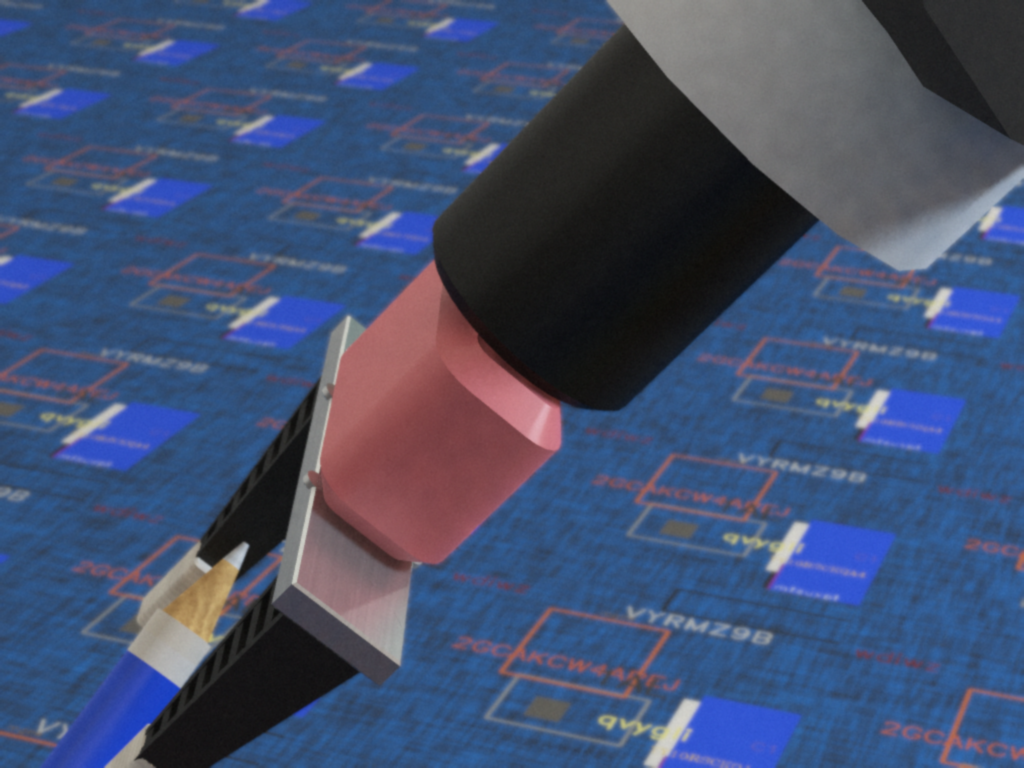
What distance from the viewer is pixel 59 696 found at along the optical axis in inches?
46.00

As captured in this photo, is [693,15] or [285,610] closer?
[693,15]

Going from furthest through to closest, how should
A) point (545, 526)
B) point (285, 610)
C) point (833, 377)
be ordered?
point (833, 377)
point (545, 526)
point (285, 610)

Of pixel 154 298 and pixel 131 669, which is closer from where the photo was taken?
pixel 131 669

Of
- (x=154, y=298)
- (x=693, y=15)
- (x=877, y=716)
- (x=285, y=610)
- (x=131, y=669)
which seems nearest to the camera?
(x=693, y=15)

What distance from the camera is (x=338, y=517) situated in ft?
1.27

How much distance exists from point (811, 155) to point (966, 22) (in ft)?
0.14

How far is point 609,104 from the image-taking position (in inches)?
14.43

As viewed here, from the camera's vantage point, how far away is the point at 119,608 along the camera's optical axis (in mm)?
1259

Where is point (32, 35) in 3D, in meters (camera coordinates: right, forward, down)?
(-0.519, 2.494, -0.377)

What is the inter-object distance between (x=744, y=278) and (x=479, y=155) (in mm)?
1736

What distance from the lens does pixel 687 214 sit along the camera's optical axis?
1.193 ft

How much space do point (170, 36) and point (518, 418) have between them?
86.37 inches

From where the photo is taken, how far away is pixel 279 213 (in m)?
1.93

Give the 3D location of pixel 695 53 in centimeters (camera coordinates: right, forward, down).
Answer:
(2.7, 33.9, -4.9)

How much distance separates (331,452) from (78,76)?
79.41 inches

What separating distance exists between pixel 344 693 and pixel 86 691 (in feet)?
0.43

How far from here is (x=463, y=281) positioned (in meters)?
0.38

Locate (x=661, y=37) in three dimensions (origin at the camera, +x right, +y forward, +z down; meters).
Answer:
(0.022, 0.342, -0.051)

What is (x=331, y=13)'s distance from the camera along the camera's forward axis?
262.6 cm

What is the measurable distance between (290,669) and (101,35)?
7.242 feet

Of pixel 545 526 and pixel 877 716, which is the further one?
pixel 545 526

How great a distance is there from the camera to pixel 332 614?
0.36 m
